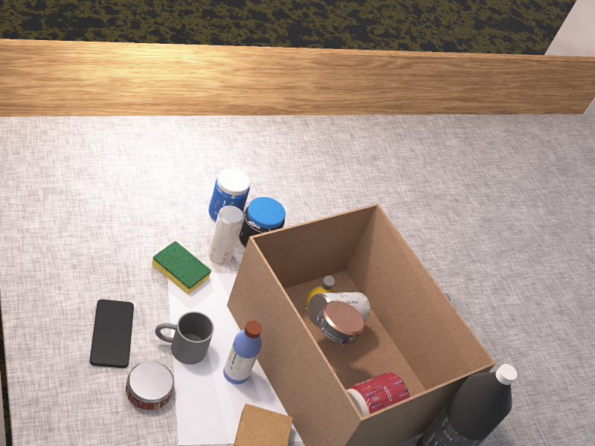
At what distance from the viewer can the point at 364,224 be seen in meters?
1.66

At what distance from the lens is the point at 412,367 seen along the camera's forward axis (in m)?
1.65

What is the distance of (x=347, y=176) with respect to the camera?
199.4 centimetres

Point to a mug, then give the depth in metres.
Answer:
[192, 331], 1.559 metres

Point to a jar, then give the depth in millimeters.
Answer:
(229, 191), 1704 millimeters

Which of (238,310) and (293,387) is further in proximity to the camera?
(238,310)

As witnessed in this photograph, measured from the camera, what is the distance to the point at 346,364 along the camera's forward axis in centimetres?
161.5

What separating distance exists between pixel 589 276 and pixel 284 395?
2.978 feet

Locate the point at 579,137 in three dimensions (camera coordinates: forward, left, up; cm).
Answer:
(237.1, -83.4, 25.2)

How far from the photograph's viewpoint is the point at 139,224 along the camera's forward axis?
1.72 m

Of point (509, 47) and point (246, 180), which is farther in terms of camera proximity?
point (509, 47)

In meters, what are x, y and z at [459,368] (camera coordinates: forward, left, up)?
(1.518, -0.306, -0.275)

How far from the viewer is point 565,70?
227.9 centimetres

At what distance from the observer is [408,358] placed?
1651 mm

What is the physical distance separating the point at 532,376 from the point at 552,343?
12.2 centimetres

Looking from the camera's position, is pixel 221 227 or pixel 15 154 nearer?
pixel 221 227

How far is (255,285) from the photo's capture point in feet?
4.94

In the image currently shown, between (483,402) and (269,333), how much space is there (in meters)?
0.41

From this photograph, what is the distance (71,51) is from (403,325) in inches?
36.36
